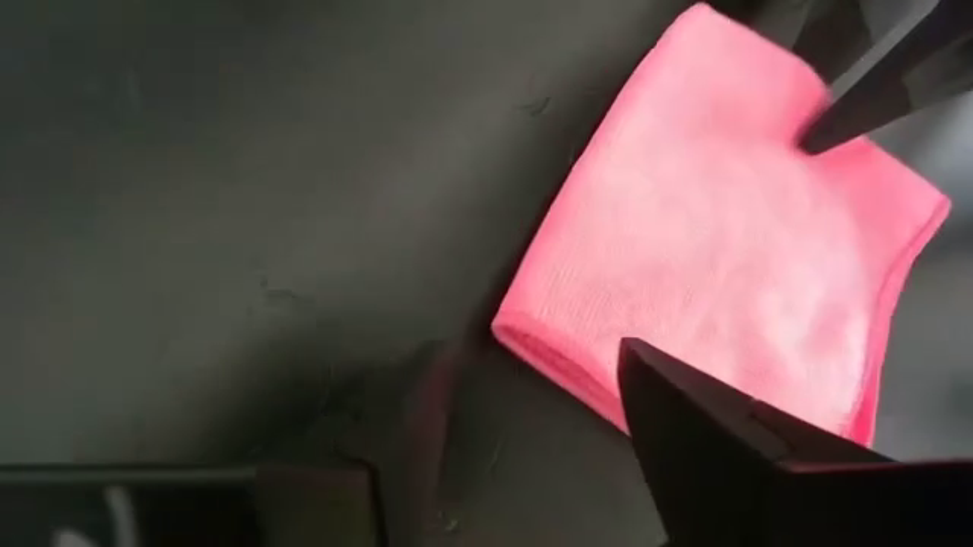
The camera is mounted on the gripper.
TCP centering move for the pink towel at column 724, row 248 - 0.066 meters to the right and 0.010 meters up
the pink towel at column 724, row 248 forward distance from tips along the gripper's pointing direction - 0.058 meters
